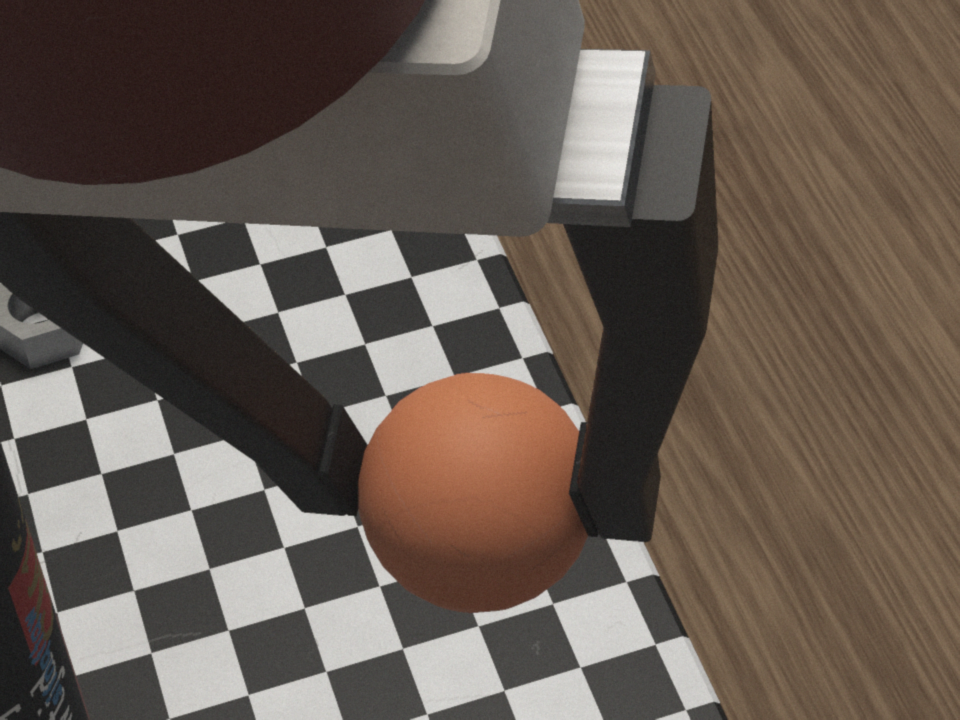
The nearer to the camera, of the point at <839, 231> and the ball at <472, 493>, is the ball at <472, 493>.
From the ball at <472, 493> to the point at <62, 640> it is 18.5 cm.
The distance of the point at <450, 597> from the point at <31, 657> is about 15.4 cm.
